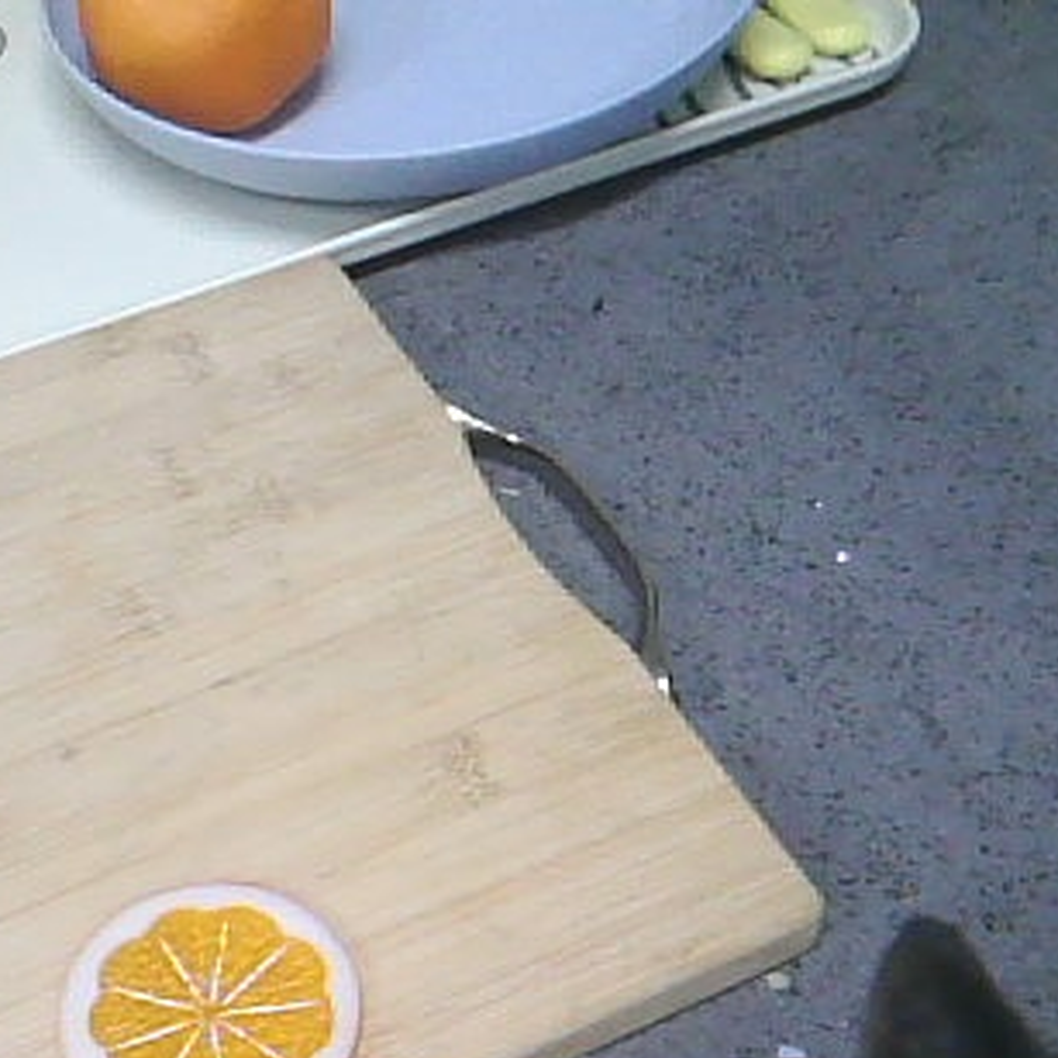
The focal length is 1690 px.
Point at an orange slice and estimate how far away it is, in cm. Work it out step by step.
Location: (215, 1008)
Endpoints: (63, 1018), (360, 1018)
Size in the image = 360 - 63 = 297 px
Real size ≈ 5.8 cm
Distance from the camera = focal length · real size / size in the image = 1690 · 5.8 / 297 = 33.0 cm
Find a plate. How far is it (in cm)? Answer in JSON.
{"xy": [435, 94], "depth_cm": 53.6}
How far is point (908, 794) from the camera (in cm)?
36.8
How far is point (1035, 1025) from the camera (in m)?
0.334
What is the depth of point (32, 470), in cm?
42.4
